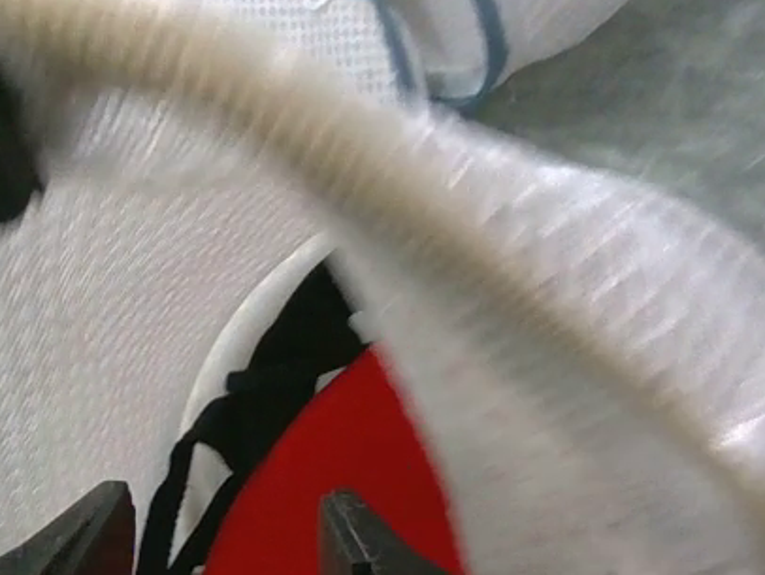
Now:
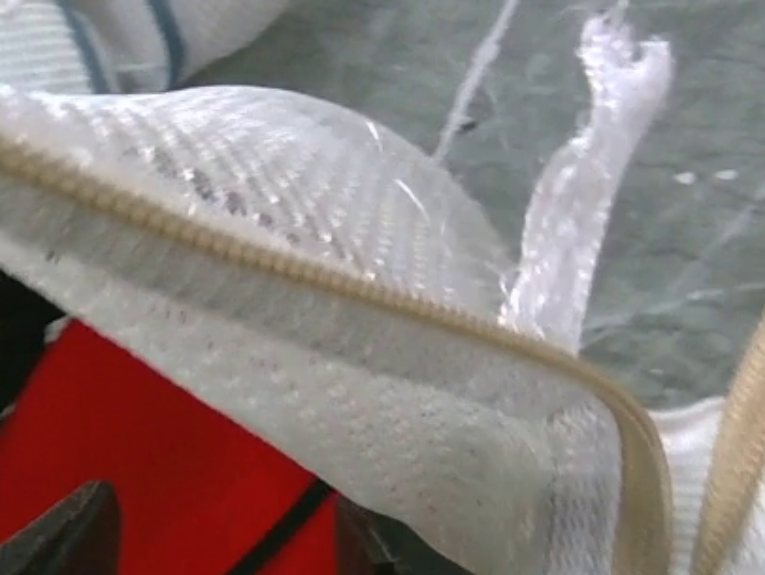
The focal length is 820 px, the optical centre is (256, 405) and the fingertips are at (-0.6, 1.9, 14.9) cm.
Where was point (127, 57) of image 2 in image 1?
[438, 57]
